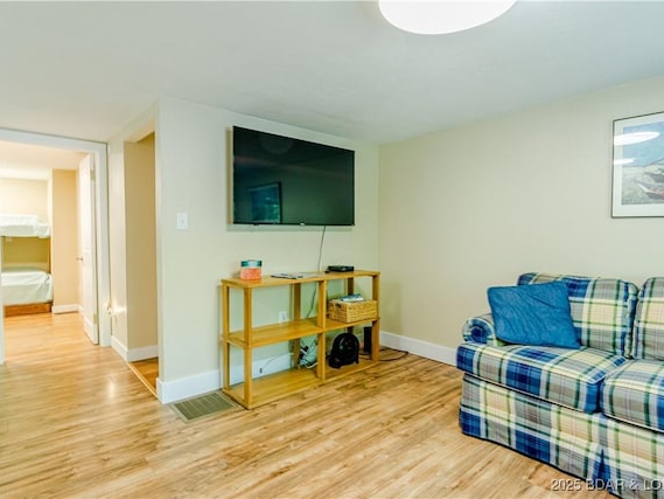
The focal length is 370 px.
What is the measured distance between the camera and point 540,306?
7.34 feet

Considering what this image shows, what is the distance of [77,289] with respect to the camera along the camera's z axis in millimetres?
5835

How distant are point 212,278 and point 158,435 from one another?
3.53 feet

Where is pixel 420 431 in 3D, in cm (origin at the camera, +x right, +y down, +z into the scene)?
(53, 109, 220)

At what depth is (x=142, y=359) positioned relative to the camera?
11.7ft

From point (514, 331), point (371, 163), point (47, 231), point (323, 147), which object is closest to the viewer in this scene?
point (514, 331)

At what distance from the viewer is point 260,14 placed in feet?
5.23

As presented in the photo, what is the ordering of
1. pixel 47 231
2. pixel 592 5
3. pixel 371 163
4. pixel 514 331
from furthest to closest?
pixel 47 231, pixel 371 163, pixel 514 331, pixel 592 5

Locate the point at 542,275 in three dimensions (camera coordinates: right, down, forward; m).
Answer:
(1.46, 0.18, 2.53)

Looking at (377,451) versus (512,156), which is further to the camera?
(512,156)

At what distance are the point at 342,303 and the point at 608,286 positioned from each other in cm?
188

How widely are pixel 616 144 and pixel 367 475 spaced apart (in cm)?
250

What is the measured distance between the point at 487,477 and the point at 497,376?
0.49 metres

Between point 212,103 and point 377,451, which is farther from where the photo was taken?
point 212,103

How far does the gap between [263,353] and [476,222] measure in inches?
83.2

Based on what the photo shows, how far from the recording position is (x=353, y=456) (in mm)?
1976

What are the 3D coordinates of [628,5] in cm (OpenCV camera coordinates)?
(123, -101, 151)

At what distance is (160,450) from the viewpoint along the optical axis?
80.9 inches

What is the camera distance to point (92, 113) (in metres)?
2.93

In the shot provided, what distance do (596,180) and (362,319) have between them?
202 cm

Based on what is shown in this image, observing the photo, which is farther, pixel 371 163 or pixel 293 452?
pixel 371 163

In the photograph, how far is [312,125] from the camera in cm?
327

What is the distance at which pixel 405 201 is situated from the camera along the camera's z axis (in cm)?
372
